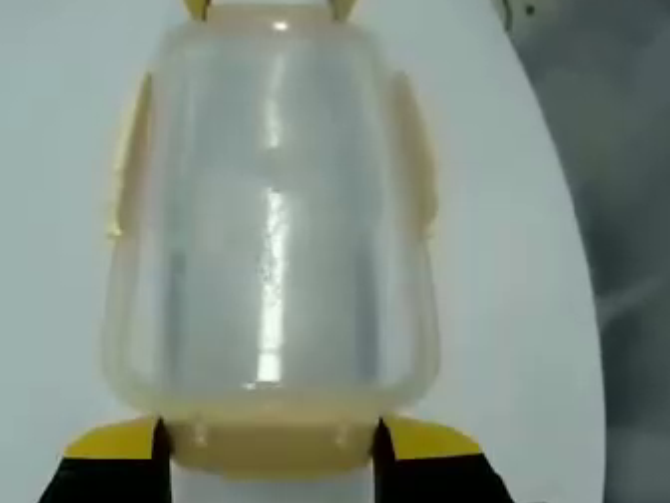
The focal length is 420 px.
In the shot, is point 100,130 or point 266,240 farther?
point 100,130

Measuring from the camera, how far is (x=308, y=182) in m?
0.210

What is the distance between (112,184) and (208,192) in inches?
3.25

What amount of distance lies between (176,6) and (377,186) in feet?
0.819

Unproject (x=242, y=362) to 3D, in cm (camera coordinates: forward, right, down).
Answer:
(17.2, -3.8, 4.7)

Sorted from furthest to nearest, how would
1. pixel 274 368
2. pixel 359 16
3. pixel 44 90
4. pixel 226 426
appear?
pixel 359 16 > pixel 44 90 > pixel 274 368 > pixel 226 426

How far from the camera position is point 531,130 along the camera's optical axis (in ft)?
0.986

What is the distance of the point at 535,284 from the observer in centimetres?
25.2

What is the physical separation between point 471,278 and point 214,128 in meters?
0.171

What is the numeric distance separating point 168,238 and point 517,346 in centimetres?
20.5

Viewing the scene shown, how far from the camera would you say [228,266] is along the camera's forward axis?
0.621 feet

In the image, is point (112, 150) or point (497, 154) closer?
point (112, 150)

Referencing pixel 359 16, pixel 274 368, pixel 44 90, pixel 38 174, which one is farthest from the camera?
pixel 359 16

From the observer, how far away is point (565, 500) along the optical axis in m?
0.204

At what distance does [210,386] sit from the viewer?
16.5 cm

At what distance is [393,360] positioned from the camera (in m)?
0.193

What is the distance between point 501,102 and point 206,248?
0.254 meters

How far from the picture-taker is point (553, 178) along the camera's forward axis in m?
0.286

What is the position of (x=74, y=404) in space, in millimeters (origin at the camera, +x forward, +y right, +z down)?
(186, -135, 86)

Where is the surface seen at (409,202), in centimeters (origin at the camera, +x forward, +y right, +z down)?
(21.6, 3.9, -2.5)

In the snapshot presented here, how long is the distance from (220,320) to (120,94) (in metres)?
0.193

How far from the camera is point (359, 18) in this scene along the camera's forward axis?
320mm

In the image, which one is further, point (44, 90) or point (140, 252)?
point (44, 90)
